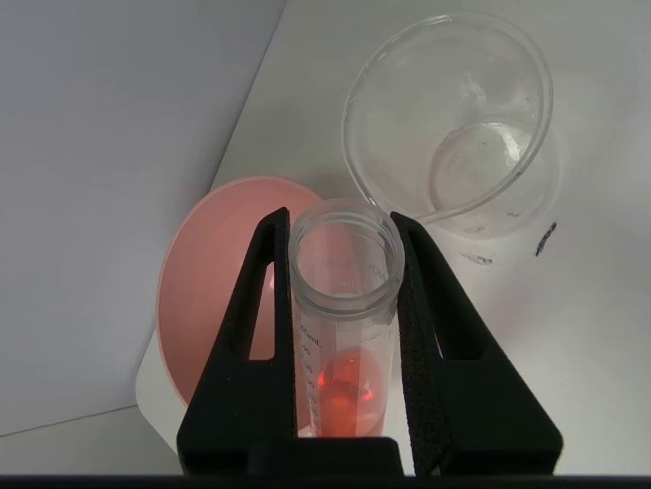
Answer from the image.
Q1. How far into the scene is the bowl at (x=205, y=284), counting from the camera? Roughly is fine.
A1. About 30 cm.

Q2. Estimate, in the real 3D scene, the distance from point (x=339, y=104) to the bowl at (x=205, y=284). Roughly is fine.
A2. About 16 cm.

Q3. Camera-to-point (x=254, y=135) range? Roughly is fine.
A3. About 35 cm.

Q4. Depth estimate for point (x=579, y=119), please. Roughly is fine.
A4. About 24 cm.

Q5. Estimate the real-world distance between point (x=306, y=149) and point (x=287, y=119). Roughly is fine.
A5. About 3 cm.

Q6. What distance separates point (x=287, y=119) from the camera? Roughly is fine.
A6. About 34 cm.

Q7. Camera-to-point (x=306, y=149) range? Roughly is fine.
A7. About 33 cm.

